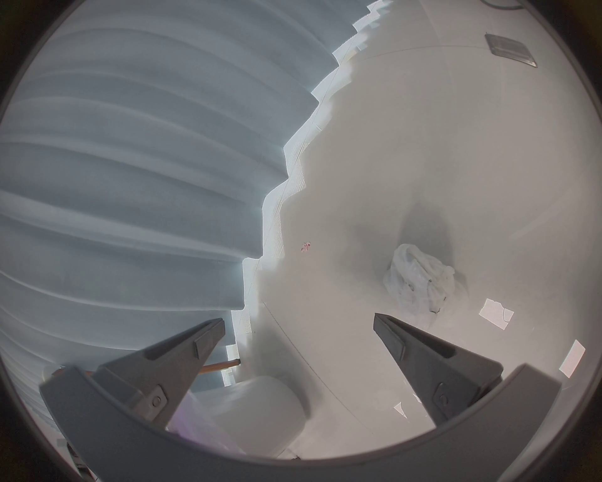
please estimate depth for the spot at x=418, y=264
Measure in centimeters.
around 12.5 cm
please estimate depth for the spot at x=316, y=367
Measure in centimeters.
around 28.6 cm
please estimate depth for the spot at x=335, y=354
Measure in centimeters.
around 26.3 cm
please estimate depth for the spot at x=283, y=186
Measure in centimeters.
around 47.1 cm
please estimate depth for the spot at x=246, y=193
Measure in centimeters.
around 44.7 cm
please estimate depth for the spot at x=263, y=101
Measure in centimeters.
around 31.5 cm
